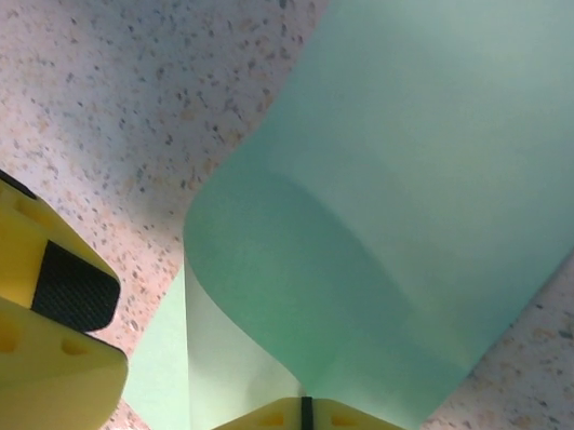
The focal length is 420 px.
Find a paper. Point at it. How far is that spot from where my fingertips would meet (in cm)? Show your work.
Where the fingertips would meet: pixel (308, 420), depth ≈ 9.3 cm
Paper: pixel (443, 143), depth ≈ 11.8 cm
Forward = object depth - fingertip depth = 11.8 - 9.3 = 2.5 cm
Right of the fingertips ≈ 3.8 cm
Down from the fingertips ≈ -6.8 cm
Straight-line distance = sqrt(forward^2 + right^2 + down^2) = sqrt(2.5^2 + 3.8^2 + (-6.8)^2) = 8.2 cm
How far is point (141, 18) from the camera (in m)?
0.16
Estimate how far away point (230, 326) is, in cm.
14.7
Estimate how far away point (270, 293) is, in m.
0.14
